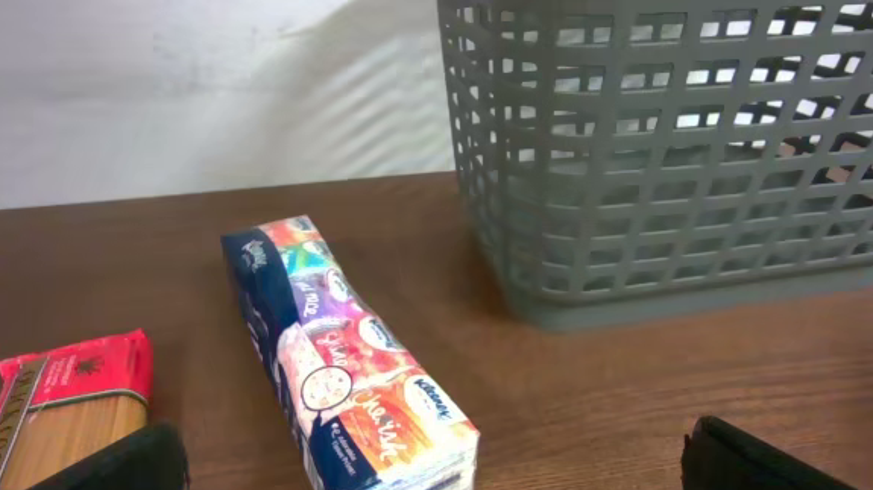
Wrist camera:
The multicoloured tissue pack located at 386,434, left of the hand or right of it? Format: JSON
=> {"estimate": "left"}
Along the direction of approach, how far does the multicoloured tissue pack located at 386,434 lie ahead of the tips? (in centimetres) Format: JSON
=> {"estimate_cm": 10.2}
